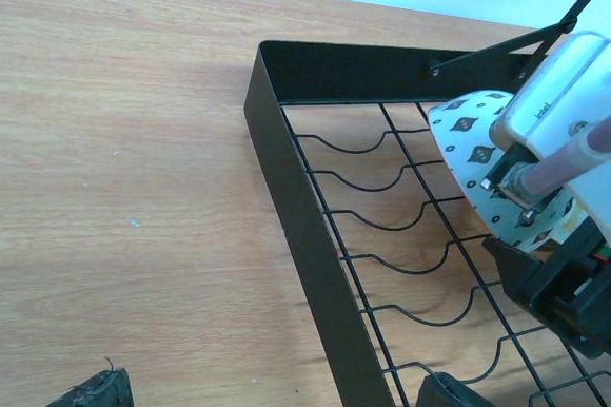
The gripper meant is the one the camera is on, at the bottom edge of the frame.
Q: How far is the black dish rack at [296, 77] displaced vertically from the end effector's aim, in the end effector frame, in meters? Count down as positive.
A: -0.053
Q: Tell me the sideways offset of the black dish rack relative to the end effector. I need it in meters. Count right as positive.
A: 0.014
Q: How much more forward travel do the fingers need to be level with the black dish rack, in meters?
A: 0.261
